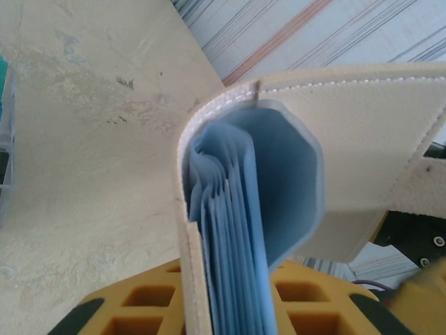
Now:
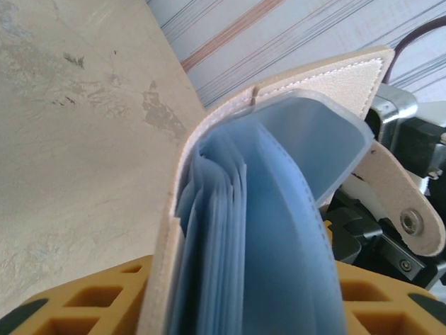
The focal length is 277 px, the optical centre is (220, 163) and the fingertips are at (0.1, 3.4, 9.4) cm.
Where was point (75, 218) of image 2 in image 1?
[129, 230]
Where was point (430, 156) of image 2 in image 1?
out of view
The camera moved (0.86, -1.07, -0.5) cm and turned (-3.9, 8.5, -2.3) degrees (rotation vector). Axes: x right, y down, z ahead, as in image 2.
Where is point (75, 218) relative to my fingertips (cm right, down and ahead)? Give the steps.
Same point in image 1: (129, 230)
Lens distortion: small
With the camera's turn undone = (129, 230) rotated by (3.9, -8.5, 2.3) degrees = (80, 209)
Parallax in y = 209 − 218 = -9 px, too small to triangulate
Estimated depth ≈ 29.5 cm
Right of the camera ≈ -15.7 cm
Down from the camera ≈ 5.9 cm
From the fingertips = (right, down, depth) − fingertips = (-15.7, 5.9, 29.5) − (0.1, 3.4, 9.4) = (-15.8, 2.5, 20.1) cm
Would the fingertips close on that exact spot? no
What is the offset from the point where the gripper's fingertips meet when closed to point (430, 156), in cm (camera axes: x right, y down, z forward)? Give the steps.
Same point in image 1: out of view, so can't triangulate
Estimated depth ≈ 11.7 cm
Right of the camera = (x − centre x) × depth / focal length = (430 − 220) × 11.7 / 277 = 8.9 cm
Down from the camera = (y − centre y) × depth / focal length = (156 − 163) × 11.7 / 277 = -0.3 cm
From the fingertips = (right, down, depth) − fingertips = (8.9, -0.3, 11.7) − (0.1, 3.4, 9.4) = (8.8, -3.7, 2.3) cm
Would the fingertips close on that exact spot? no
